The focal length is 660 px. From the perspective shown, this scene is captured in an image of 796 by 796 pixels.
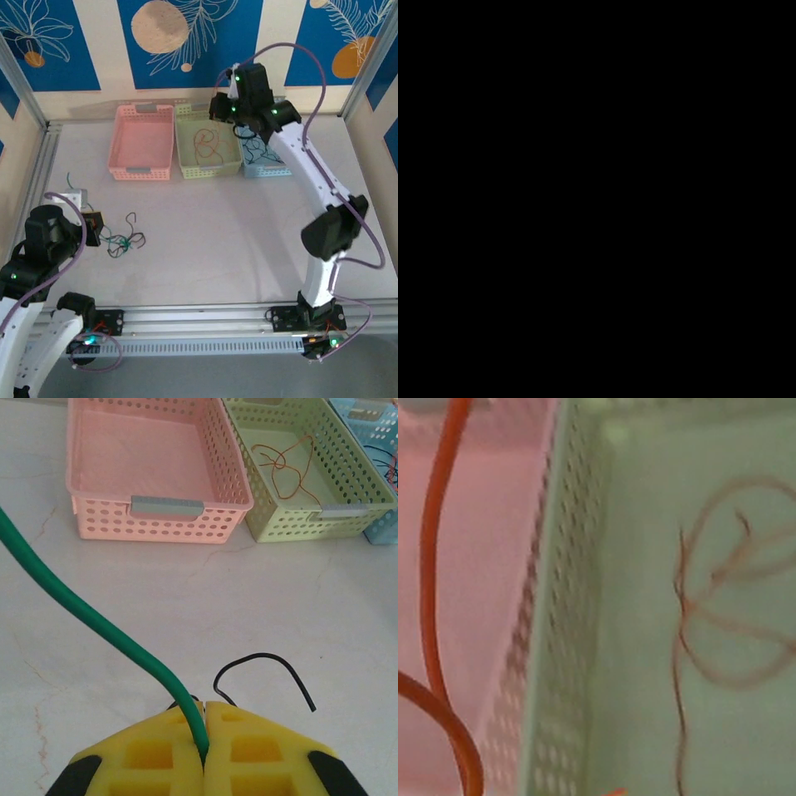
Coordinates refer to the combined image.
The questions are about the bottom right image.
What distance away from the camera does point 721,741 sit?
0.40 meters

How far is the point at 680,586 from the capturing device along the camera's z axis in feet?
1.44

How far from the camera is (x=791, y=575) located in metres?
0.42

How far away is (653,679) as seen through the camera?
1.388 ft

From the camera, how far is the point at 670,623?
43.3 cm

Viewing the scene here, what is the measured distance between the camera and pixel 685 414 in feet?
1.52

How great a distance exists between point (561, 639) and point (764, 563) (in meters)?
0.13

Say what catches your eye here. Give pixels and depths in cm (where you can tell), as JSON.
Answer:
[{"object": "green basket", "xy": [576, 618], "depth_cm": 41.7}, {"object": "orange cable", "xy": [429, 532]}, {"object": "coiled orange wire", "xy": [747, 680]}]

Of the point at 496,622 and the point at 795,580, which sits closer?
the point at 795,580

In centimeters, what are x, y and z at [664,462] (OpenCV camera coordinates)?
(4.4, -9.3, 47.7)

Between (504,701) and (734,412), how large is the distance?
0.24m

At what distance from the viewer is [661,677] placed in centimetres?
42.2

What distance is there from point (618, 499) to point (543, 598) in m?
0.13

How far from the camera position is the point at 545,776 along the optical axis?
35.7cm

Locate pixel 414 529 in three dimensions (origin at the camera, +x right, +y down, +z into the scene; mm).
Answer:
(-150, -55, 528)

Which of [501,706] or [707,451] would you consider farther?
[707,451]

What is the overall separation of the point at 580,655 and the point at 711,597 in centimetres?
8.9

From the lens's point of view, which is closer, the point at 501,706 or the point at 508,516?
the point at 501,706
